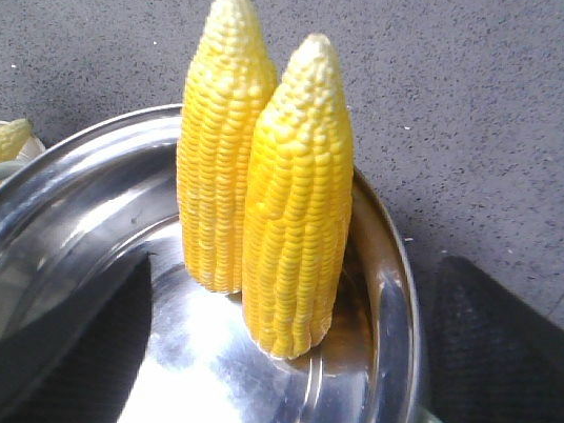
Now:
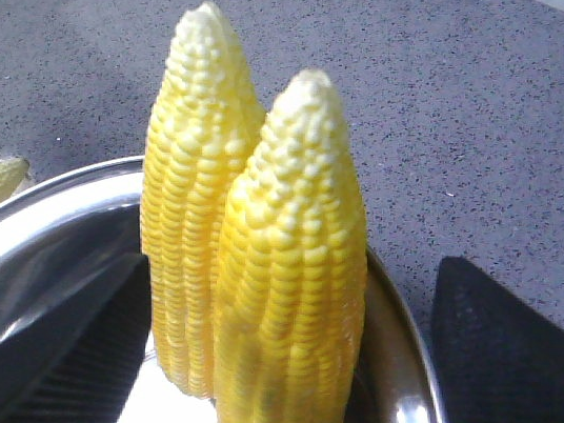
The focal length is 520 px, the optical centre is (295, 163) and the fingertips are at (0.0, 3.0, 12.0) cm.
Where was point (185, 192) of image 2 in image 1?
[220, 125]
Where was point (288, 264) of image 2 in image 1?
[305, 166]
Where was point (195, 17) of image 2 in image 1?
out of view
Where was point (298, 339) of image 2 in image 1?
[310, 219]
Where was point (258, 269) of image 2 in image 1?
[283, 171]
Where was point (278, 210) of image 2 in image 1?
[297, 130]
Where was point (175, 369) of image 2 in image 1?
[204, 269]
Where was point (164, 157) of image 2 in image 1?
[204, 101]
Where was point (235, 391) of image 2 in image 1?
[263, 266]
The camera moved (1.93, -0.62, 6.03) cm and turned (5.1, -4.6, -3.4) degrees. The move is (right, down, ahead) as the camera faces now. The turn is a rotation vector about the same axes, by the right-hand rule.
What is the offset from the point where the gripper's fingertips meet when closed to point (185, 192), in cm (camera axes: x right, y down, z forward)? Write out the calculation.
Same point in image 1: (220, 125)
Lens distortion: small
Corrected for the turn = (220, 125) rotated by (-5.1, 4.6, 3.4) degrees = (263, 168)
Disparity in x = 263 - 185 = 78 px
Pixels from centre = 263 - 295 = -32 px
Depth = (focal length · move right - pixels from centre · move ahead) / disparity = (520 · 1.93 - (-32) · 6.03) / 78 = (1003.6 - (-192.96)) / 78 = 1196.56 / 78 = 15.3 cm
Right of the camera = (x - centre x) · depth / focal length = (185 - 295) · 15.3 / 520 = -3.2 cm
Down from the camera = (y - centre y) · depth / focal length = (192 - 163) · 15.3 / 520 = 0.9 cm
From the fingertips = (right, down, depth) - fingertips = (-3.2, 0.9, 15.3) - (0.0, 3.0, 12.0) = (-3.2, -2.1, 3.3) cm
Between the fingers? no
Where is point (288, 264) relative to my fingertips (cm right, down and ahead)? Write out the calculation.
Same point in image 1: (305, 166)
Lens distortion: small
Corrected for the turn = (305, 166) rotated by (-5.1, 4.6, 3.4) degrees = (345, 214)
Disparity in x = 345 - 288 = 57 px
Pixels from centre = 345 - 295 = 50 px
Depth = (focal length · move right - pixels from centre · move ahead) / disparity = (520 · 1.93 - 50 · 6.03) / 57 = (1003.6 - 301.5) / 57 = 702.1 / 57 = 12.3 cm
Right of the camera = (x - centre x) · depth / focal length = (288 - 295) · 12.3 / 520 = -0.2 cm
Down from the camera = (y - centre y) · depth / focal length = (264 - 163) · 12.3 / 520 = 2.4 cm
From the fingertips = (right, down, depth) - fingertips = (-0.2, 2.4, 12.3) - (0.0, 3.0, 12.0) = (-0.2, -0.6, 0.3) cm
Between the fingers? yes
